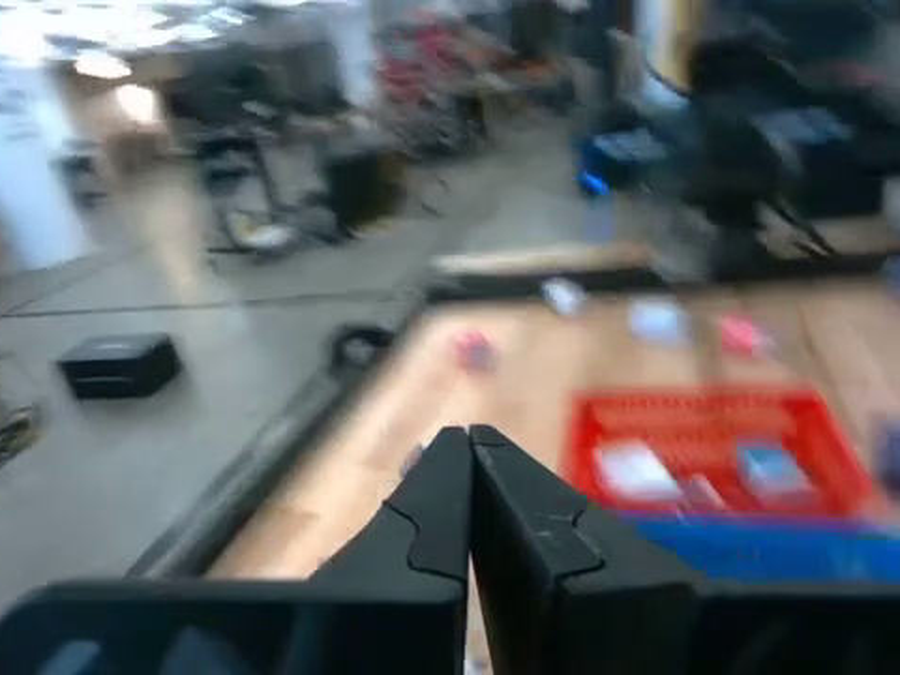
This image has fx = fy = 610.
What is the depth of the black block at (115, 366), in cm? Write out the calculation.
Physical size ~ 56.2 cm
Endpoints: (63, 370), (180, 363)
Apparent size = sqrt((180 - 63)**2 + (370 - 363)**2) = 117 px
Depth = focal length * physical size / apparent size = 610 * 56.2 / 117 = 293.0 cm
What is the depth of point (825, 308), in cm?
58.6
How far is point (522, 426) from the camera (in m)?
0.52
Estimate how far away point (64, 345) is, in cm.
356.1
